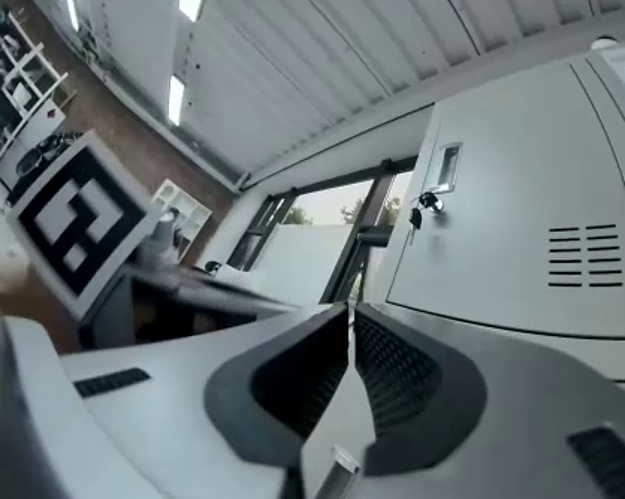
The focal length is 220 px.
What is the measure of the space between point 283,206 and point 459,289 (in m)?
3.129

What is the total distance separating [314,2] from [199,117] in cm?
297.5

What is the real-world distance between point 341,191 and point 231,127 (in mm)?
2131

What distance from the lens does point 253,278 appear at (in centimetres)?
147.0

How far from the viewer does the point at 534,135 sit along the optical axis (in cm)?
18.5

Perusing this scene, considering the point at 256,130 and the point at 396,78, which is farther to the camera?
the point at 256,130

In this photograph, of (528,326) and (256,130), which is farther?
(256,130)

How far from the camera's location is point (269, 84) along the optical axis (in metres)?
1.918

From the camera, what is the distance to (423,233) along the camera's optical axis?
283 mm

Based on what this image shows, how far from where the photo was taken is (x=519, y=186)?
19.0 centimetres

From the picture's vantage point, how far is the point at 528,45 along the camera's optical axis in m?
0.518

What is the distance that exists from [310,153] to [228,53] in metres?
1.393

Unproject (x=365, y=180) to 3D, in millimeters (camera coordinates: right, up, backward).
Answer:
(495, 649, -2012)

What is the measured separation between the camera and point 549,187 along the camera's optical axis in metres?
0.159

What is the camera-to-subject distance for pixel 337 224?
2.001m

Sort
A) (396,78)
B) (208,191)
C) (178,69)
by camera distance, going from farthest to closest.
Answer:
(208,191) → (178,69) → (396,78)

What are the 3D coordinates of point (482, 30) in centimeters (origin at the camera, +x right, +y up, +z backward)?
(93.0, 119.7, -65.7)

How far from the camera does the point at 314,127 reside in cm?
225.7

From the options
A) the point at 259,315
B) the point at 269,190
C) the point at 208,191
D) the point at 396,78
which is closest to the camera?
the point at 259,315

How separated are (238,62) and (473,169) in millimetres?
2555

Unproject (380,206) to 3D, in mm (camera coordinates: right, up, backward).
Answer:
(511, 313, -1629)

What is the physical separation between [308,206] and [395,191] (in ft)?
4.319

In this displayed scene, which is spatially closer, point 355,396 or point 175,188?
point 355,396
